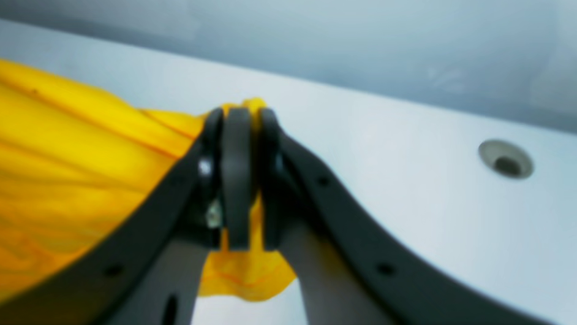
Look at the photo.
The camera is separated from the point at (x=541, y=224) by 18.1 in.
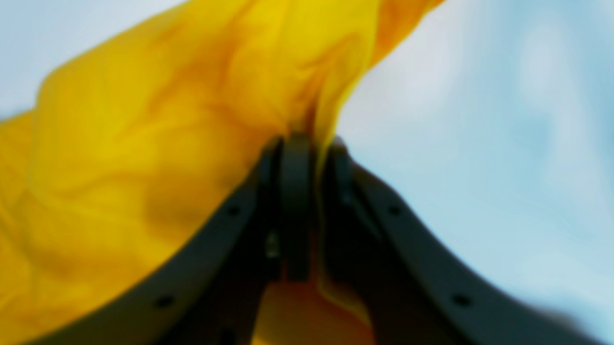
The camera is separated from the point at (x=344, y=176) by 3.8 in.
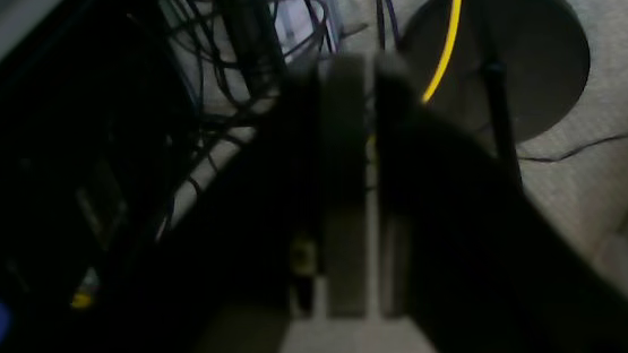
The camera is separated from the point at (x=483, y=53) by 27.9 in.
